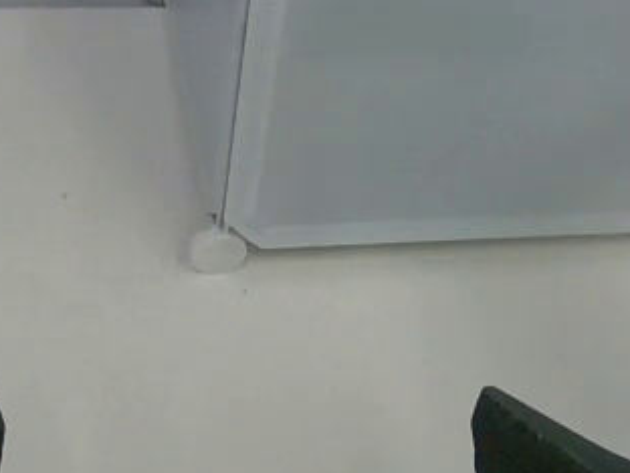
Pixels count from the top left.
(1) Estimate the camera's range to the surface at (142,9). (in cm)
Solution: 65.6cm
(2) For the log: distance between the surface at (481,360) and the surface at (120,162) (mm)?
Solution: 275mm
